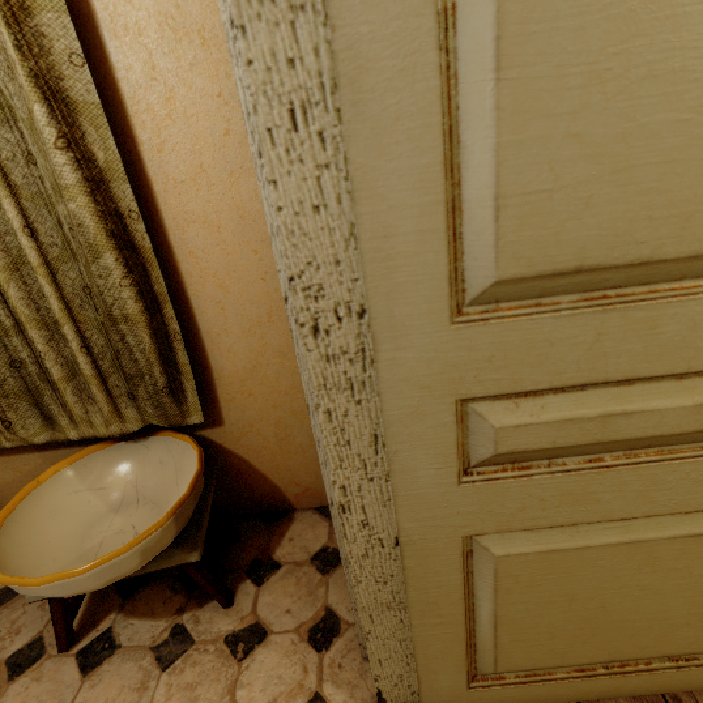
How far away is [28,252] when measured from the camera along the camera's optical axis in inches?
56.1

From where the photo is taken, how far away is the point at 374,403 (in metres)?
0.82

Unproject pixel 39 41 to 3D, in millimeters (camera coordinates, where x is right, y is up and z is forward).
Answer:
(-841, 844, 1127)

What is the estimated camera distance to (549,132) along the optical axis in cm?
57

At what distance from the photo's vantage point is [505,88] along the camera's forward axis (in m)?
0.55

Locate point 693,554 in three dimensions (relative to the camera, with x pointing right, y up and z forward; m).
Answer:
(0.80, -0.47, 0.97)

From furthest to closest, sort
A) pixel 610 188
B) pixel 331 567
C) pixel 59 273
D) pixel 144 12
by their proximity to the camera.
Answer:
pixel 331 567 → pixel 59 273 → pixel 144 12 → pixel 610 188

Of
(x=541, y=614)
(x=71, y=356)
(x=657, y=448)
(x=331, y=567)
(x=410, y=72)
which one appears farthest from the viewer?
(x=331, y=567)

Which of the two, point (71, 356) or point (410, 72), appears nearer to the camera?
point (410, 72)

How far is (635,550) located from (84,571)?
1483mm

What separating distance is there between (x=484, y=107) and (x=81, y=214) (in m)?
1.28

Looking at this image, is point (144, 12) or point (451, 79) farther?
point (144, 12)

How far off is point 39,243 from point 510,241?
1513mm

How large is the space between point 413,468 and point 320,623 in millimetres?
1098

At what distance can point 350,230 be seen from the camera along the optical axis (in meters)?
0.67

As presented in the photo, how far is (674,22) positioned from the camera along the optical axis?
51cm

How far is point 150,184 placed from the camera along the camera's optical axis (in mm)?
1426

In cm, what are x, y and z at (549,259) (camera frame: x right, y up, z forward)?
(32, 15, 65)

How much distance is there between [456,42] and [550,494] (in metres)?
0.85

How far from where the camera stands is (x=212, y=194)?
1.43 meters

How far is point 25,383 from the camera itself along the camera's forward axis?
66.8 inches

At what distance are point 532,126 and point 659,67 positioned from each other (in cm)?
18

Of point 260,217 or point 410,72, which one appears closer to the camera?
point 410,72
